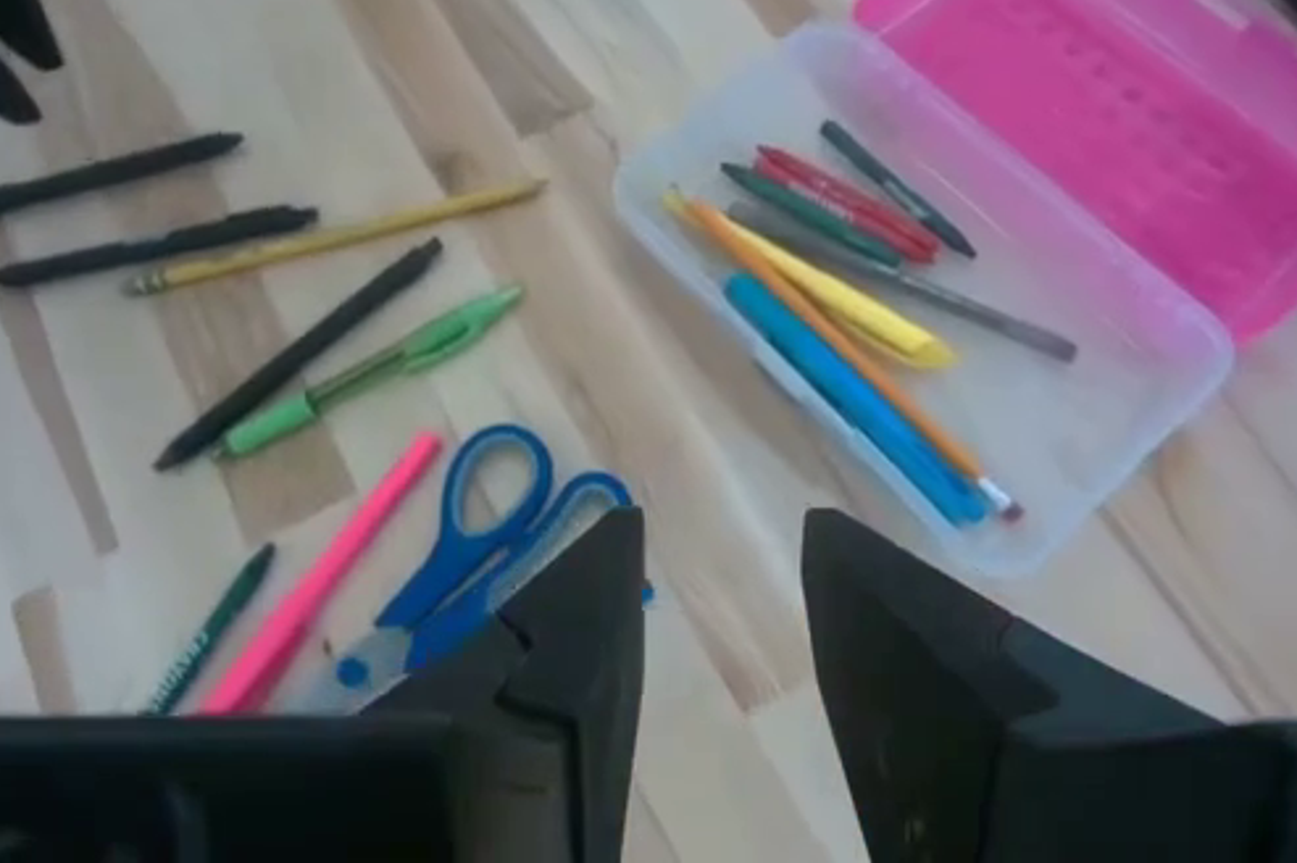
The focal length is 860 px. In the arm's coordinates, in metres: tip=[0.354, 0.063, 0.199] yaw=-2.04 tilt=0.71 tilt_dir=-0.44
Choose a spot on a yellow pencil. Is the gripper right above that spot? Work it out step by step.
Yellow pencil: pixel (311, 243)
Spot straight below the gripper: (688, 650)
Offset right in the image ≈ -0.162 m
Offset up in the image ≈ 0.169 m
Image right, in the arm's axes = (cos(yaw), sin(yaw)) = (cos(-2.04), sin(-2.04)) = (-0.452, -0.892)
Image up, in the arm's axes = (-sin(yaw), cos(yaw)) = (0.892, -0.452)
Move = offset right × image right + offset up × image up = -0.162 × (-0.452, -0.892) + 0.169 × (0.892, -0.452) = (0.224, 0.068) m
Goal = tip + move = (0.354, 0.063) + (0.224, 0.068) = (0.578, 0.131) m
Length of the move = √(0.224² + 0.068²) = 0.234 m
Lined up (within 0.02 m)? 0.234 ≥ 0.02, so no
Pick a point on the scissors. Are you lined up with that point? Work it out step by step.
Scissors: pixel (435, 614)
Spot straight below the gripper: (688, 650)
Offset right in the image ≈ -0.093 m
Offset up in the image ≈ 0.012 m
Image right, in the arm's axes = (cos(yaw), sin(yaw)) = (cos(-2.04), sin(-2.04)) = (-0.452, -0.892)
Image up, in the arm's axes = (-sin(yaw), cos(yaw)) = (0.892, -0.452)
Move = offset right × image right + offset up × image up = -0.093 × (-0.452, -0.892) + 0.012 × (0.892, -0.452) = (0.053, 0.078) m
Goal = tip + move = (0.354, 0.063) + (0.053, 0.078) = (0.407, 0.141) m
Length of the move = √(0.053² + 0.078²) = 0.094 m
Lined up (within 0.02 m)? 0.094 ≥ 0.02, so no
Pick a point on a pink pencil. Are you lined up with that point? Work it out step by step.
Pink pencil: pixel (248, 682)
Spot straight below the gripper: (688, 650)
Offset right in the image ≈ -0.157 m
Offset up in the image ≈ -0.013 m
Image right, in the arm's axes = (cos(yaw), sin(yaw)) = (cos(-2.04), sin(-2.04)) = (-0.452, -0.892)
Image up, in the arm's axes = (-sin(yaw), cos(yaw)) = (0.892, -0.452)
Move = offset right × image right + offset up × image up = -0.157 × (-0.452, -0.892) + (-0.013) × (0.892, -0.452) = (0.059, 0.146) m
Goal = tip + move = (0.354, 0.063) + (0.059, 0.146) = (0.413, 0.209) m
Length of the move = √(0.059² + 0.146²) = 0.157 m
Lined up (within 0.02 m)? 0.157 ≥ 0.02, so no
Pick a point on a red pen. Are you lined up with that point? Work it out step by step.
Red pen: pixel (780, 164)
Spot straight below the gripper: (688, 650)
Offset right in the image ≈ 0.043 m
Offset up in the image ≈ 0.206 m
Image right, in the arm's axes = (cos(yaw), sin(yaw)) = (cos(-2.04), sin(-2.04)) = (-0.452, -0.892)
Image up, in the arm's axes = (-sin(yaw), cos(yaw)) = (0.892, -0.452)
Move = offset right × image right + offset up × image up = 0.043 × (-0.452, -0.892) + 0.206 × (0.892, -0.452) = (0.164, -0.131) m
Goal = tip + move = (0.354, 0.063) + (0.164, -0.131) = (0.518, -0.068) m
Length of the move = √(0.164² + (-0.131)²) = 0.210 m
Lined up (within 0.02 m)? 0.210 ≥ 0.02, so no
